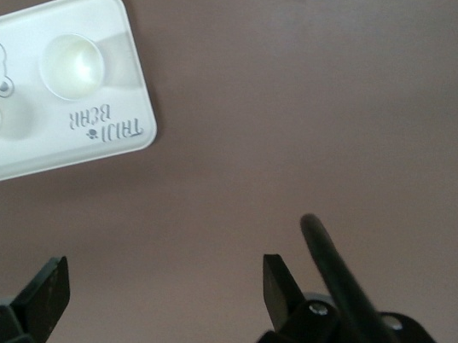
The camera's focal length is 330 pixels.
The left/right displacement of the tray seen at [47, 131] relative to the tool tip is nineteen centimetres left.
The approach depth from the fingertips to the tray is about thirty-three centimetres.
